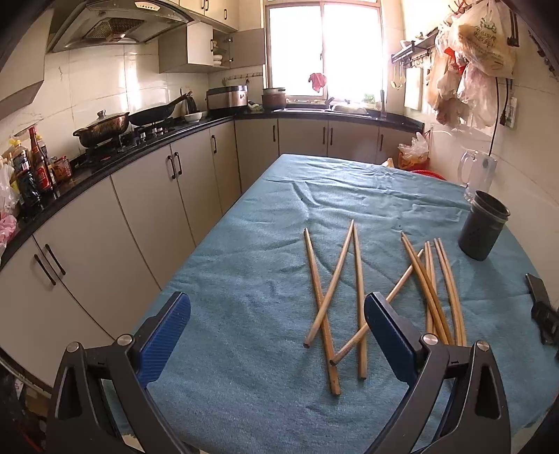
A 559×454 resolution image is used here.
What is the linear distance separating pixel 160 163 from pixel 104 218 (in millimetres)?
393

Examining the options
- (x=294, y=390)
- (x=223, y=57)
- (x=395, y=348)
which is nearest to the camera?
(x=395, y=348)

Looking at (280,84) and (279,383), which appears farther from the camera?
(280,84)

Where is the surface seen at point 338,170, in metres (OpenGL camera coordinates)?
(0.162, 0.170, -0.549)

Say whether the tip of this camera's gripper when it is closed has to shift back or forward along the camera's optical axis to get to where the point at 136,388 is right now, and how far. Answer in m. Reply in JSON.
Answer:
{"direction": "back", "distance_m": 0.089}

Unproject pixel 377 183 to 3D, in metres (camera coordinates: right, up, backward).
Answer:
(0.251, 0.125, -0.489)

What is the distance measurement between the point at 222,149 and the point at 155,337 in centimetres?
153.3

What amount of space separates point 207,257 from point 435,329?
0.298 m

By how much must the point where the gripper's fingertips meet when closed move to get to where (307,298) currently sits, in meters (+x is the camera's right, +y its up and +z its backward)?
(0.032, -0.037, -0.097)

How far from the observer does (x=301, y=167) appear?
0.564 m

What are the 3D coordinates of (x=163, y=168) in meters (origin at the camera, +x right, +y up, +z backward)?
(-0.561, 0.319, -0.917)

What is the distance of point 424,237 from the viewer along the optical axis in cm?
31.0

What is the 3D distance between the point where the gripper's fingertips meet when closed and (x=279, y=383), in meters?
0.095

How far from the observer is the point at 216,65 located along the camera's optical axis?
4.873 feet

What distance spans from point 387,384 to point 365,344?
48 millimetres

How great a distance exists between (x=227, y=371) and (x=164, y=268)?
1.043m

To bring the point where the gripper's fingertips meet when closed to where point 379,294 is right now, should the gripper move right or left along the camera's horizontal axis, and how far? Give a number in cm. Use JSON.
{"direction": "right", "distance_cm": 5.3}

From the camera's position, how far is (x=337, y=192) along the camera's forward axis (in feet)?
1.433

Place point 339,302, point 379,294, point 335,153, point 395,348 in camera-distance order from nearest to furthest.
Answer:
point 395,348, point 379,294, point 339,302, point 335,153

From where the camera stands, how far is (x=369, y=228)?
1.095 ft

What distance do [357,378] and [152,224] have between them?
1029 mm

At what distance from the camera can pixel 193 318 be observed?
0.668 ft

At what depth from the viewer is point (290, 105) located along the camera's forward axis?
5.847 ft

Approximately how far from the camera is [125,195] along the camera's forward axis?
0.716 m

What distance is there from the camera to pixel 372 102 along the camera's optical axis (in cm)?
158.5

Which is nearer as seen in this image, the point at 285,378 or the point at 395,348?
the point at 395,348

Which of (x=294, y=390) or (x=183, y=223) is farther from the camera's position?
(x=183, y=223)
